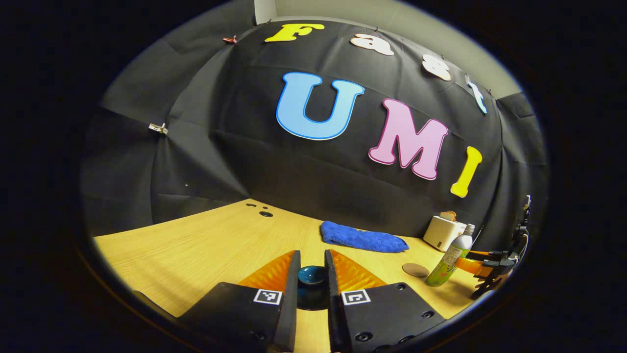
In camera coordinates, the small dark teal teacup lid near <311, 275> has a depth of 10 cm.
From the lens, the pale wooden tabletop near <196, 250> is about 20 cm away.
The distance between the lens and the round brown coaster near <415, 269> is 30 cm.
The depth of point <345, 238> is 46 cm.
